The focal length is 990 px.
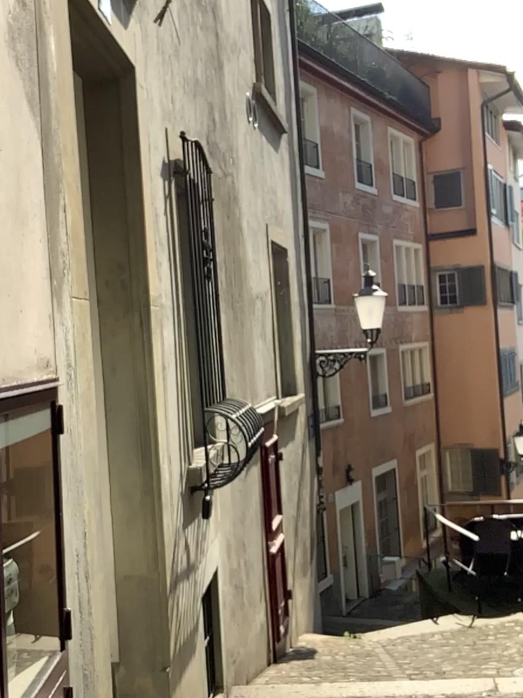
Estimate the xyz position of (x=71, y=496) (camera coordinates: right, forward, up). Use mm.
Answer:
(-523, 2741, -405)

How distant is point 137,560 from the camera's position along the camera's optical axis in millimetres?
4233

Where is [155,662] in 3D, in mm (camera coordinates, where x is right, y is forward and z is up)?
(-456, 4264, -1343)

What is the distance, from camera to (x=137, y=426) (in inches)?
170

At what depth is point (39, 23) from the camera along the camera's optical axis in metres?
2.53

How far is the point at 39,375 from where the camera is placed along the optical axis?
2.39m

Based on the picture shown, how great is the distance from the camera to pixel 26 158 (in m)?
2.34

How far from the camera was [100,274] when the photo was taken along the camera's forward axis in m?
4.33

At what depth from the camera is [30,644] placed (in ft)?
8.36

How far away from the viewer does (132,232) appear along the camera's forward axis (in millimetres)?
4453

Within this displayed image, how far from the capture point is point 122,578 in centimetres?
418

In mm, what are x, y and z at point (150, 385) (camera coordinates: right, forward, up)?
(-486, 4343, -156)
